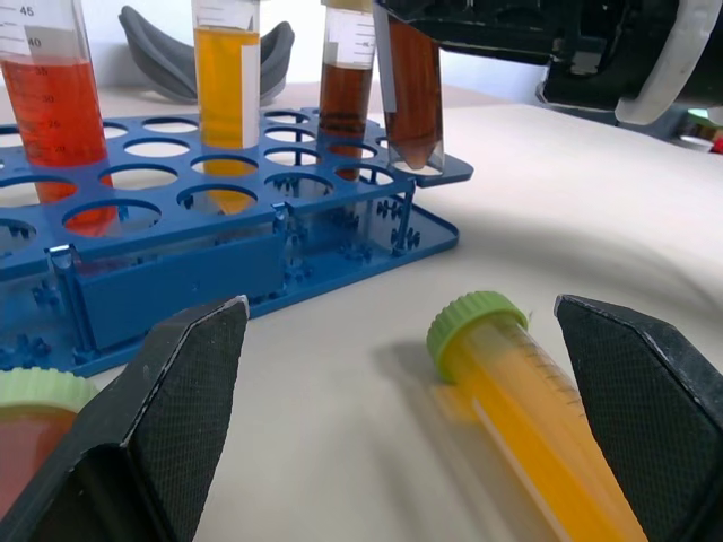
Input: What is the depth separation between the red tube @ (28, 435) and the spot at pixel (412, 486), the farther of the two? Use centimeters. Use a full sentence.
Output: Behind the red tube @ (28, 435), at a greater camera distance, sits the spot at pixel (412, 486), by 2.9 cm.
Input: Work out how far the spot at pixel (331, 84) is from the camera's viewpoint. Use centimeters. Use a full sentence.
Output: The distance between the lens and the spot at pixel (331, 84) is 25.3 cm.
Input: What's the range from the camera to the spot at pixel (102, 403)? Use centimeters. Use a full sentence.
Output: The spot at pixel (102, 403) appears at a camera distance of 6.0 cm.
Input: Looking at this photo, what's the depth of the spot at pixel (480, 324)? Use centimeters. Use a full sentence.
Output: The distance from the camera to the spot at pixel (480, 324) is 15.2 cm.
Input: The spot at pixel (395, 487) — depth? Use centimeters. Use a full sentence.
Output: The range from the camera to the spot at pixel (395, 487) is 12.6 cm.
